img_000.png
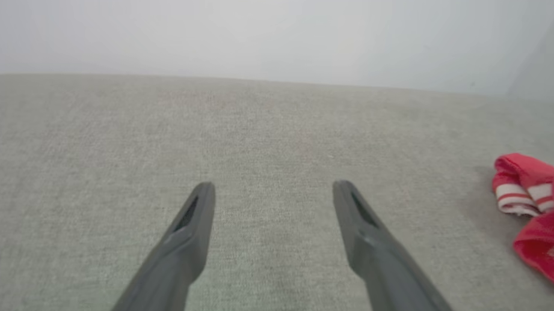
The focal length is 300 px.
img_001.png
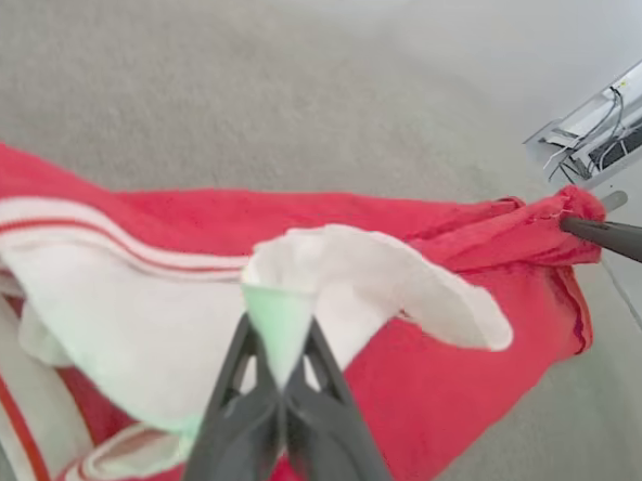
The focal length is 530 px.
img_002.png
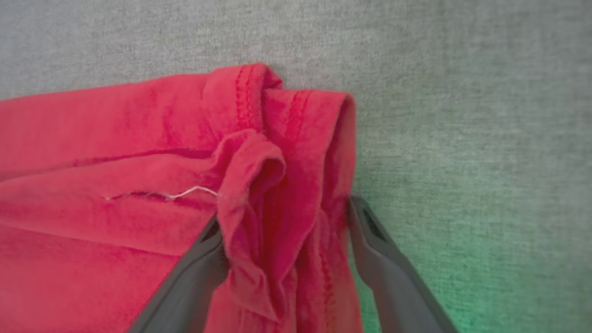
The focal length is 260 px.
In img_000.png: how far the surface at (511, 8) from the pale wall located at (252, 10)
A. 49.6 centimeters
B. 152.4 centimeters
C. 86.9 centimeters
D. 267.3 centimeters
A
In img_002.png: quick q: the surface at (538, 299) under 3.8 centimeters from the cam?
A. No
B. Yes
A
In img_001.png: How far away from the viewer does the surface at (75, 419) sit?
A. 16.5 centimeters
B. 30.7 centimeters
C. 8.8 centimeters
A
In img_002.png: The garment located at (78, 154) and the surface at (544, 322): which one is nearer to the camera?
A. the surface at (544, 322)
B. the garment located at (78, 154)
A
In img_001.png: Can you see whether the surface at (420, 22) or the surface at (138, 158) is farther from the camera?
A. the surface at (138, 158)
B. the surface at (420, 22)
B
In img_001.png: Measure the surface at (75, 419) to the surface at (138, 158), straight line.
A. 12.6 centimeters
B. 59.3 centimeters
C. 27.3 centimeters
A
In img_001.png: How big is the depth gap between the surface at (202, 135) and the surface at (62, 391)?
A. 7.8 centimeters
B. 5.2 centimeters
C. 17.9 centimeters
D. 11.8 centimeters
D
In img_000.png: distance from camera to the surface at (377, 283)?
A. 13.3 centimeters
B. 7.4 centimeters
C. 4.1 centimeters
B
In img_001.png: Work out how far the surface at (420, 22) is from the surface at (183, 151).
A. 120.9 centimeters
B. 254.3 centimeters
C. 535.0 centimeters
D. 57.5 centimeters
D
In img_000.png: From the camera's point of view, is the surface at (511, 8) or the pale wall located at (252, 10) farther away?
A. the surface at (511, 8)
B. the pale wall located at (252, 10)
A
